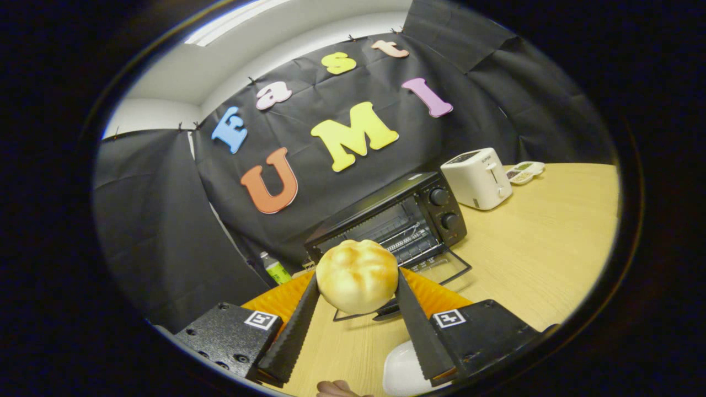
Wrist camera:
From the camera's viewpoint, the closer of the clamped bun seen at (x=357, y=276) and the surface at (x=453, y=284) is the clamped bun seen at (x=357, y=276).
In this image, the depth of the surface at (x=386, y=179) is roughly 0.766 metres.
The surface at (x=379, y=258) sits 0.127 metres from the camera.
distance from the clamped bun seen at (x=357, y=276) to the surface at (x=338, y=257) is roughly 0.023 metres
